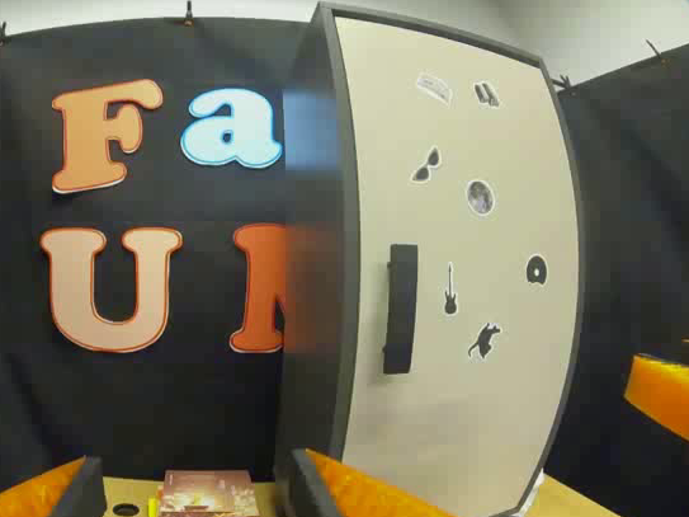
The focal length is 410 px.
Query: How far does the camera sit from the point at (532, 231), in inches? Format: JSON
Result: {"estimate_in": 20.6}
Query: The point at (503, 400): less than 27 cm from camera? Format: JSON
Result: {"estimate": false}
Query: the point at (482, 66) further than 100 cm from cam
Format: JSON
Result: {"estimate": false}
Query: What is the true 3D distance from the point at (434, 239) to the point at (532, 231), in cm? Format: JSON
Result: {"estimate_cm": 17.3}
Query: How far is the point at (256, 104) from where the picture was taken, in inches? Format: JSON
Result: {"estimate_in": 36.7}
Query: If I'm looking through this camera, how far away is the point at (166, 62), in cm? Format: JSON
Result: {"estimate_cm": 86.0}
